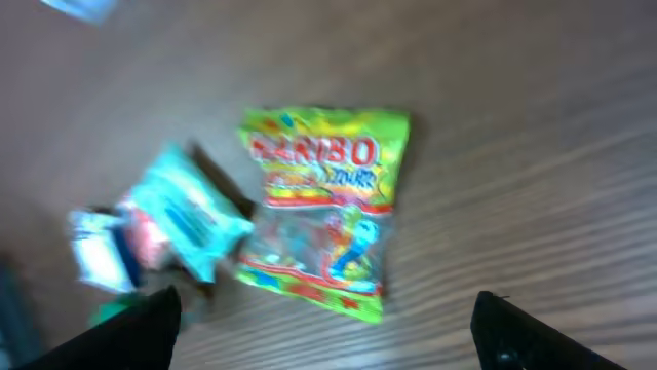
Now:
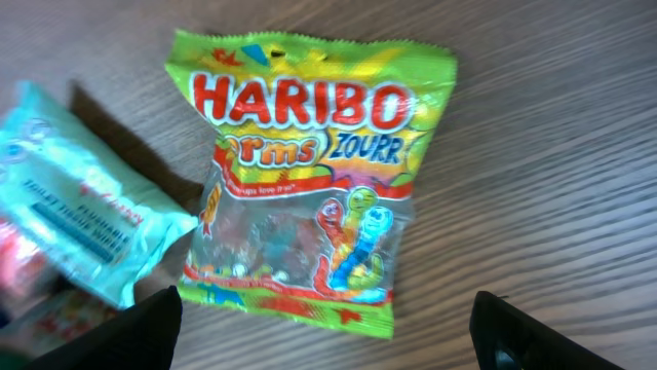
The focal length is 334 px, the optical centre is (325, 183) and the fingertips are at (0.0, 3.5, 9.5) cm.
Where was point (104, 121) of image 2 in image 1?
[208, 163]
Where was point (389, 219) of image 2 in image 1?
[376, 230]
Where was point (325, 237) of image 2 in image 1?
[329, 239]
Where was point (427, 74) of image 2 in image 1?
[388, 130]
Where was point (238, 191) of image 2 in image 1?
[271, 202]
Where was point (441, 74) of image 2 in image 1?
[398, 129]
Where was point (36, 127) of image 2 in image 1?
[172, 166]
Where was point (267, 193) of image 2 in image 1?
[289, 205]
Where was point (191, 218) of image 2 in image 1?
[248, 222]
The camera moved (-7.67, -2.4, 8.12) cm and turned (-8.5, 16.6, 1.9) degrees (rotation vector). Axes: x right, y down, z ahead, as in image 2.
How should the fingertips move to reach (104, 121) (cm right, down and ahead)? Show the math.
Same point in image 1: (208, 163)
Lens distortion: small
Corrected for the turn = (208, 163) rotated by (8.5, -16.6, -1.9) degrees = (77, 111)
Parallax in x = 77 − 104 = -27 px
Pixels from centre = 77 − 325 = -248 px
Depth = (focal length × move right − pixels from centre × move ahead) ÷ parallax = (334 × (-7.67) − (-248) × 8.12) ÷ (-27) = (-2561.78 − (-2013.76)) ÷ (-27) = -548.02 ÷ (-27) = 20.3 cm
Right of the camera ≈ -13.6 cm
Down from the camera ≈ -3.8 cm
From the fingertips = (right, down, depth) − fingertips = (-13.6, -3.8, 20.3) − (0.0, 3.5, 9.5) = (-13.6, -7.3, 10.8) cm
Is that point where the fingertips would close? no
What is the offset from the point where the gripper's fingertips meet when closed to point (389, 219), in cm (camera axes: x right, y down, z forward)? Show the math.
Same point in image 1: (376, 230)
Lens distortion: small
Corrected for the turn = (376, 230) rotated by (8.5, -16.6, -1.9) degrees = (279, 180)
Parallax in x = 279 − 389 = -110 px
Pixels from centre = 279 − 325 = -46 px
Depth = (focal length × move right − pixels from centre × move ahead) ÷ parallax = (334 × (-7.67) − (-46) × 8.12) ÷ (-110) = (-2561.78 − (-373.52)) ÷ (-110) = -2188.26 ÷ (-110) = 19.9 cm
Right of the camera = (x − centre x) × depth ÷ focal length = (389 − 325) × 19.9 ÷ 334 = 3.8 cm
Down from the camera = (y − centre y) × depth ÷ focal length = (219 − 183) × 19.9 ÷ 334 = 2.1 cm
From the fingertips = (right, down, depth) − fingertips = (3.8, 2.1, 19.9) − (0.0, 3.5, 9.5) = (3.8, -1.4, 10.4) cm
Is that point where the fingertips would close? no
